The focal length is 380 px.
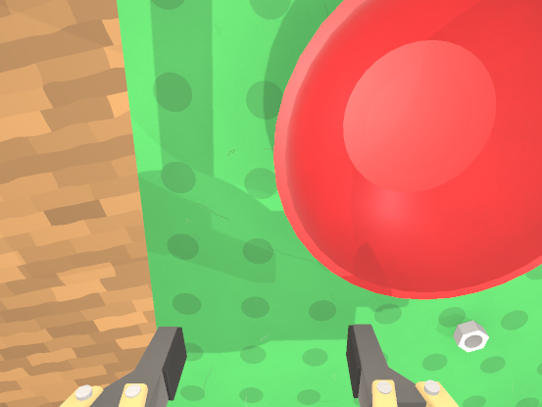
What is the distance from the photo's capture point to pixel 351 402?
0.205 m

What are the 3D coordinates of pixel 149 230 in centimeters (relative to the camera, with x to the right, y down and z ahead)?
(-4.9, 1.1, 15.9)

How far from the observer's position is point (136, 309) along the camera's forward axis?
116.2 centimetres

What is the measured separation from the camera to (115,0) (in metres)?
0.796

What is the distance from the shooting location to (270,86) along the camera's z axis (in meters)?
0.131

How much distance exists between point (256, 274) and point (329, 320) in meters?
0.044

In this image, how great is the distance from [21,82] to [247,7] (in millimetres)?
943

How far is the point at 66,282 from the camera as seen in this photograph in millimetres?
1124

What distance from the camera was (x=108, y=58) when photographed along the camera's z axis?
84.5cm

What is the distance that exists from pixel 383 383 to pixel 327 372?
85 mm

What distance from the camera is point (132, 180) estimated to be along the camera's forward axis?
0.972 metres

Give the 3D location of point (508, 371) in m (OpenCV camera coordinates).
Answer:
(0.126, 0.089, 0.191)

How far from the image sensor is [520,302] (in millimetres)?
170

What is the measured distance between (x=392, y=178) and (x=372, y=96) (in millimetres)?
31

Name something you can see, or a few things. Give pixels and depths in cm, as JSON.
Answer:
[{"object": "nut", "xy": [470, 341], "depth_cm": 17.8}, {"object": "bowl", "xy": [463, 120], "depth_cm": 12.9}]
